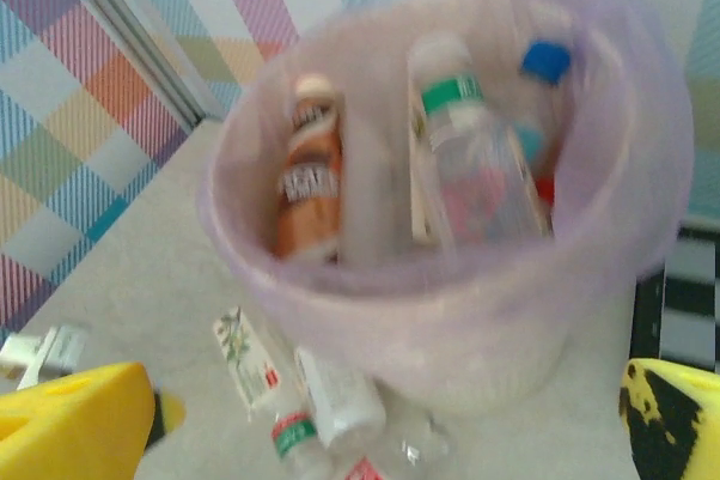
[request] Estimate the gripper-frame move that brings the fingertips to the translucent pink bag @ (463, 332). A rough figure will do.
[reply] 0.04 metres to the right, 0.08 metres down, 0.11 metres forward
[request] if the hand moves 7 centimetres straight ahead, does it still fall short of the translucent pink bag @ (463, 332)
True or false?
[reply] True
